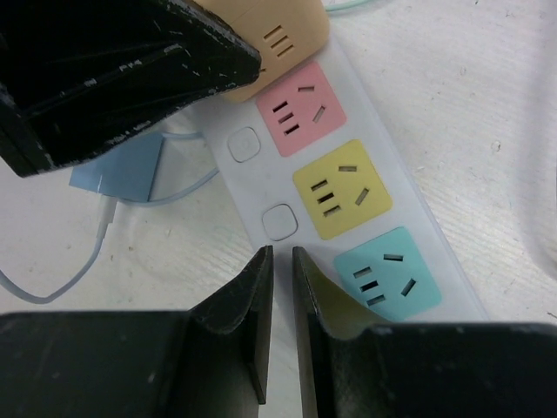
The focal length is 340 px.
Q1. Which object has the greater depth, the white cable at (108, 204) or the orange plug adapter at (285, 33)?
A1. I'd go with the white cable.

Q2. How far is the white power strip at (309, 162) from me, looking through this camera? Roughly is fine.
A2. 0.15 meters.

